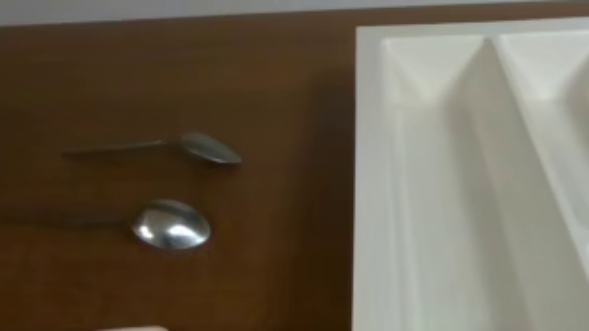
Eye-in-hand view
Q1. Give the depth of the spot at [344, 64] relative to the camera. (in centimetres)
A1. Approximately 48.9 centimetres

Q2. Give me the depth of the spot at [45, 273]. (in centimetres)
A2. Approximately 33.5 centimetres

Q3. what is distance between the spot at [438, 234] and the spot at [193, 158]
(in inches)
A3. Approximately 6.7 inches

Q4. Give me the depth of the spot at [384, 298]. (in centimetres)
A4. Approximately 22.1 centimetres

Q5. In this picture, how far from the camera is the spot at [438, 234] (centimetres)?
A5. Approximately 32.1 centimetres

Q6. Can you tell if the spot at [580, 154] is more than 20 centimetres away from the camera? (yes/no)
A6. Yes

